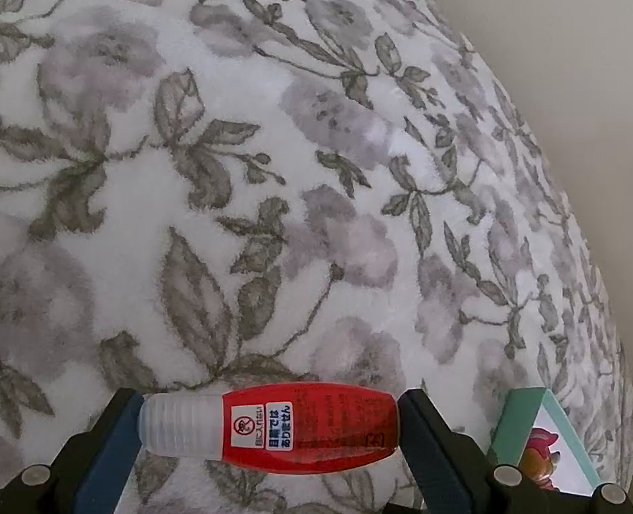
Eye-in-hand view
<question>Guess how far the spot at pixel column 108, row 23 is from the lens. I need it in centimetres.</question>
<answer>Approx. 16.5 centimetres.</answer>
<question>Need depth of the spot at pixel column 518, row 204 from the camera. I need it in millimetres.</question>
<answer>Approx. 330 millimetres.</answer>
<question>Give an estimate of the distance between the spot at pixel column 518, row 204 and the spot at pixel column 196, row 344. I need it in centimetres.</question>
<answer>Approx. 30.3 centimetres.</answer>
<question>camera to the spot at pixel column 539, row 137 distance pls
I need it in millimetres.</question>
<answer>Approx. 430 millimetres.</answer>
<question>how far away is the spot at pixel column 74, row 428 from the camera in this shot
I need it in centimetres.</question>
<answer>Approx. 11.7 centimetres.</answer>
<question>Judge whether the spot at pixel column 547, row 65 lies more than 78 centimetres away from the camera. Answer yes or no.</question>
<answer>No.</answer>
